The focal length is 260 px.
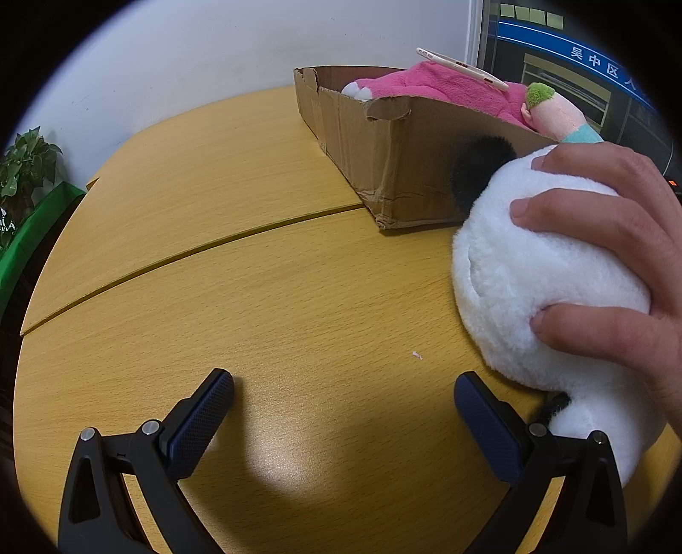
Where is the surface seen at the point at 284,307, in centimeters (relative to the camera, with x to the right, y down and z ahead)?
(-3.9, 1.2, 16.4)

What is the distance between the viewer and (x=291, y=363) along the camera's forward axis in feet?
0.469

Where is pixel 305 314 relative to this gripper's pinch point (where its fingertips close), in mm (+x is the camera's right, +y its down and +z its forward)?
(-24, -18, 32)

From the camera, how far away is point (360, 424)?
0.401ft

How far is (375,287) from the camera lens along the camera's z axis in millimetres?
173

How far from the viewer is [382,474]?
0.104 m

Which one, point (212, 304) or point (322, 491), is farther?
point (212, 304)

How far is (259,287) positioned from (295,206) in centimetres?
8.5

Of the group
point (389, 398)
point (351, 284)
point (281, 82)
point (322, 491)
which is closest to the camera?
point (322, 491)

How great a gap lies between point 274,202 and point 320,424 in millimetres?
186

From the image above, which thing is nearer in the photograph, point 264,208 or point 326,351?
point 326,351

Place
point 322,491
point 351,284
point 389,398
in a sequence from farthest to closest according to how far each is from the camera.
1. point 351,284
2. point 389,398
3. point 322,491

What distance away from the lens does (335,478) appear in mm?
103

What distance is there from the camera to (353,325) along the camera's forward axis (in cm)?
16.0

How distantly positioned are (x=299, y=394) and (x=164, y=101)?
90.8 centimetres

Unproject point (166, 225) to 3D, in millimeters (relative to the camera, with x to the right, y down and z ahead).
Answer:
(-175, -61, 208)

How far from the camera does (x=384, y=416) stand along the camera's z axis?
0.410 ft

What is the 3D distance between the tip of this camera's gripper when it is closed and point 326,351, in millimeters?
22

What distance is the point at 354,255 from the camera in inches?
7.39

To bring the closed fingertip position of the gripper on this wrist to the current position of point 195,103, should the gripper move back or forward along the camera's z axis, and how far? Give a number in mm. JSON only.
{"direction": "forward", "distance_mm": 431}

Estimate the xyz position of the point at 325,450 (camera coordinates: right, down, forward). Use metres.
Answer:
(-0.010, 0.082, 0.113)

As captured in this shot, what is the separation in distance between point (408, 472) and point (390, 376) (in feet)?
0.184

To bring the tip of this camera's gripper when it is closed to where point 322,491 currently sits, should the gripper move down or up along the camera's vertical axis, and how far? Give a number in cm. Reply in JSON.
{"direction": "down", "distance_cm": 6.6}

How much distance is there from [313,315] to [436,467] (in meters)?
0.116

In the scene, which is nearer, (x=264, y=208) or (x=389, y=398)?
(x=389, y=398)

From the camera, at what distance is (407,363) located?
144 mm

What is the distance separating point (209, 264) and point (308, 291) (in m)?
0.083
